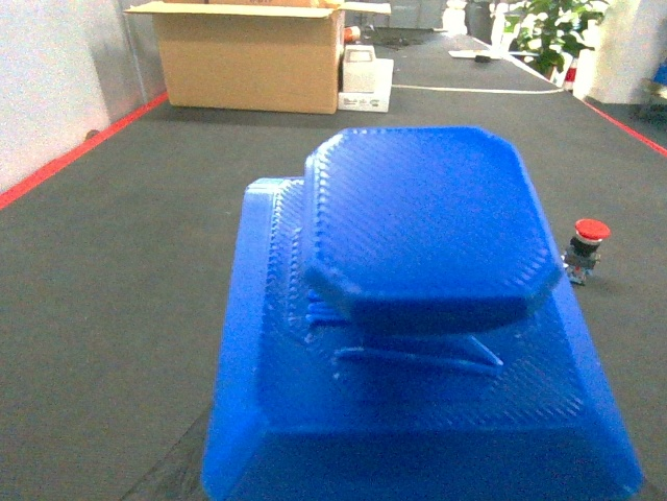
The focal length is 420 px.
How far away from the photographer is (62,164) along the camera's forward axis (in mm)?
857

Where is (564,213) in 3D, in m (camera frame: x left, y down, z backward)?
(-0.383, -0.081, -0.727)

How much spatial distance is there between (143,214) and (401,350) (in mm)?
709

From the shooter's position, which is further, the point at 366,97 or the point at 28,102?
the point at 366,97

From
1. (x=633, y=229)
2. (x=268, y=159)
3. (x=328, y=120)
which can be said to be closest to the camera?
(x=633, y=229)

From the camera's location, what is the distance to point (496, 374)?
0.068m

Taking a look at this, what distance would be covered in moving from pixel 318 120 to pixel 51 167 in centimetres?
60.6

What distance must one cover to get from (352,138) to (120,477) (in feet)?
1.244

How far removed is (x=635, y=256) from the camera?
613 mm

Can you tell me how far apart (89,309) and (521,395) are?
0.542m

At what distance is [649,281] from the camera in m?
0.561

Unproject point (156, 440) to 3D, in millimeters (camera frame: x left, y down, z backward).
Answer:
(163, 158, -366)

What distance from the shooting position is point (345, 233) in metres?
0.062

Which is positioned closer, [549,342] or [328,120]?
[549,342]

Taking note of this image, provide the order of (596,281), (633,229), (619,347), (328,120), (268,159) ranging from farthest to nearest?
(328,120)
(268,159)
(633,229)
(596,281)
(619,347)

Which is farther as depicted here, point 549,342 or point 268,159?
point 268,159

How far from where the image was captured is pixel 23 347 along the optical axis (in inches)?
17.55

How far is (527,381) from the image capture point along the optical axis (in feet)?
0.219

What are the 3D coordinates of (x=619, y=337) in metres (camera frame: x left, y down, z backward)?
(-0.312, 0.087, -0.473)

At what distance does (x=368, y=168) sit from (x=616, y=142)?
1.201 meters

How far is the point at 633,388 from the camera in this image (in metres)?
0.415

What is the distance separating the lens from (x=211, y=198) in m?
0.733

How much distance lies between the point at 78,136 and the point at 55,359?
2.270ft
